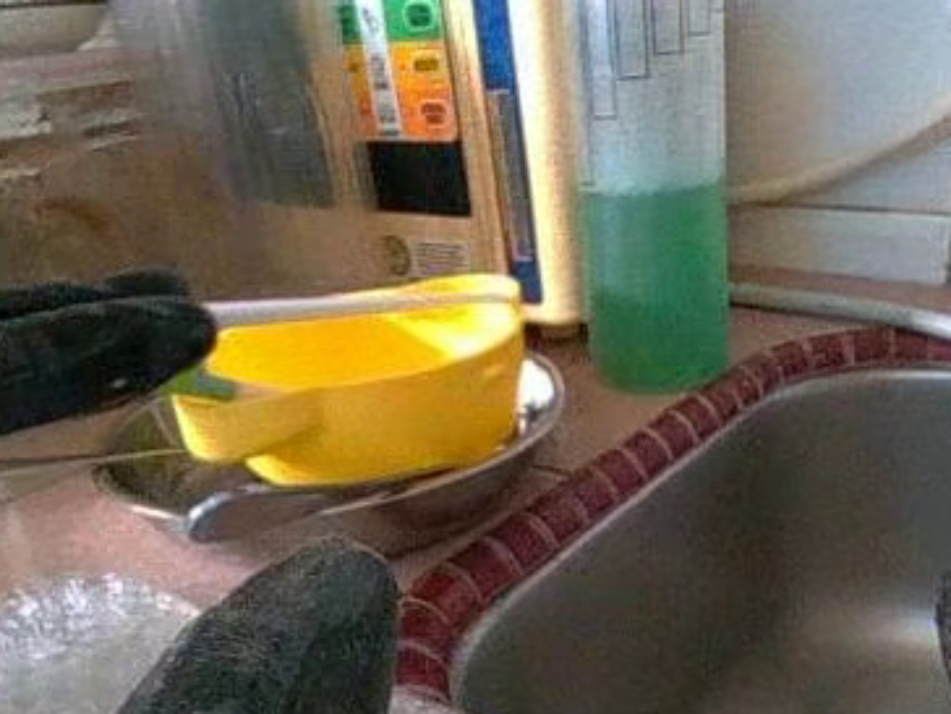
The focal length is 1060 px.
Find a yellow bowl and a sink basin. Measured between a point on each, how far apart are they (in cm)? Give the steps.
Yellow bowl: at (364, 396), depth ≈ 31.1 cm
Sink basin: at (730, 644), depth ≈ 46.3 cm
Gap across the image ≈ 15.6 cm
Depth gap = 46.3 - 31.1 = 15.2 cm
Distance = sqrt(gap across the image^2 + depth gap^2) = sqrt(15.6^2 + 15.2^2) = 21.8 cm
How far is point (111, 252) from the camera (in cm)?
45.9
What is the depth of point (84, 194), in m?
0.45
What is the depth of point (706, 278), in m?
0.42
